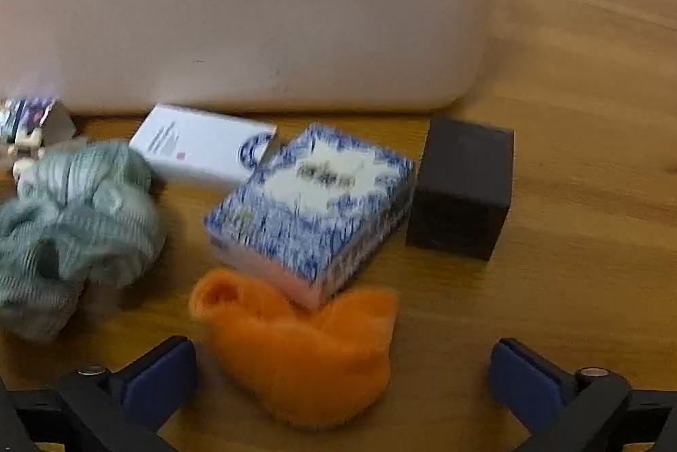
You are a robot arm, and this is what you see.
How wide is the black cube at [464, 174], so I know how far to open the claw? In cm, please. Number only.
3.1

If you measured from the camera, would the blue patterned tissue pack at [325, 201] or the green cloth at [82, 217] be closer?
green cloth

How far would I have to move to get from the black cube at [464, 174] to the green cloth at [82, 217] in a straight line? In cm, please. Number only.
12.1

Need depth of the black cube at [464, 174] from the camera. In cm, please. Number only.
16.2

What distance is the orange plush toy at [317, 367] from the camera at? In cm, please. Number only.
13.1

